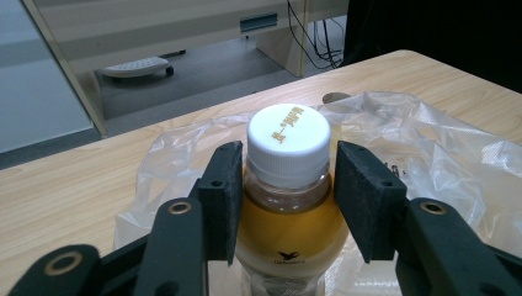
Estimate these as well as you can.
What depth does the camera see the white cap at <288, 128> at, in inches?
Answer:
3.2 inches
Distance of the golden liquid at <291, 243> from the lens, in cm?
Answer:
8.8 centimeters
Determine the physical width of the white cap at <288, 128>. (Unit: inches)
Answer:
1.0 inches
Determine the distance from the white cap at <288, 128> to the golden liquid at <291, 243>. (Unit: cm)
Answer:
3.8 centimeters
